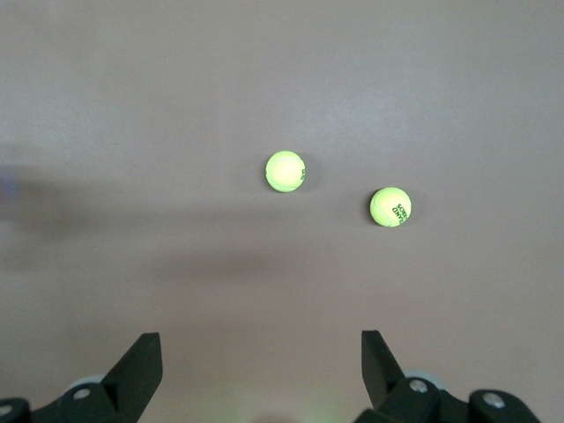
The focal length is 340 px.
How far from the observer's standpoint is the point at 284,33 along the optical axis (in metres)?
0.576

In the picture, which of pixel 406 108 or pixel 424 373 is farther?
pixel 424 373

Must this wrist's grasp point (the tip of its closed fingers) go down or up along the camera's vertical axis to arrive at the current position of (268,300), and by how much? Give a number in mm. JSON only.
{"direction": "down", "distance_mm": 108}

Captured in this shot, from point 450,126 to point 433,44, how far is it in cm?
14.0

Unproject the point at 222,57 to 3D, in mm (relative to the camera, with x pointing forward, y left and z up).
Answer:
(587, 107, 268)

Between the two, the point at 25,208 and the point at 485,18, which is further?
the point at 25,208

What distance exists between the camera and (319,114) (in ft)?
1.954

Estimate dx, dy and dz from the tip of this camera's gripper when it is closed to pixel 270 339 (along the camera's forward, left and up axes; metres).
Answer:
(0.504, 0.015, -0.189)

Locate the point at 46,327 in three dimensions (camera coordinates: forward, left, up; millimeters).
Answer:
(685, 482, -232)

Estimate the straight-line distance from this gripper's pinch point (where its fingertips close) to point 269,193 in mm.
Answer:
468

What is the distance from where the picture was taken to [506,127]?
0.585 m

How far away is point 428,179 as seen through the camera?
23.85 inches

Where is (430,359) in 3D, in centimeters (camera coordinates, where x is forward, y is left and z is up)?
(66.0, -28.6, -28.5)

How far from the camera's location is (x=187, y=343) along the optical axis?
2.220 ft

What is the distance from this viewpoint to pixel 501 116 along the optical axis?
583 mm

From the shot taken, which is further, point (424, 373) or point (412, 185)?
point (424, 373)

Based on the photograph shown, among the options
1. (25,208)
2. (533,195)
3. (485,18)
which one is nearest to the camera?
(485,18)

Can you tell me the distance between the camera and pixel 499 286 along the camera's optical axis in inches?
24.83

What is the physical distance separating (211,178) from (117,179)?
0.577 ft

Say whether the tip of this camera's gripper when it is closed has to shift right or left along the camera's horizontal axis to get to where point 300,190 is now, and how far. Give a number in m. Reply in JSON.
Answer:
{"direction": "right", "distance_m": 0.041}

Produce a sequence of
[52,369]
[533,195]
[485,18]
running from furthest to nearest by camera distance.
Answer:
[52,369]
[533,195]
[485,18]

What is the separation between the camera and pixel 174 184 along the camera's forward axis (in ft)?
2.054

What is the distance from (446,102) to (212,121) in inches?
16.04

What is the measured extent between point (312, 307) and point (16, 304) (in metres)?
0.593

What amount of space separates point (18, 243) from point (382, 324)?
724mm

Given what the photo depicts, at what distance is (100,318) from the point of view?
67.7 cm

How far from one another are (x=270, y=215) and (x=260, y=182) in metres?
0.063
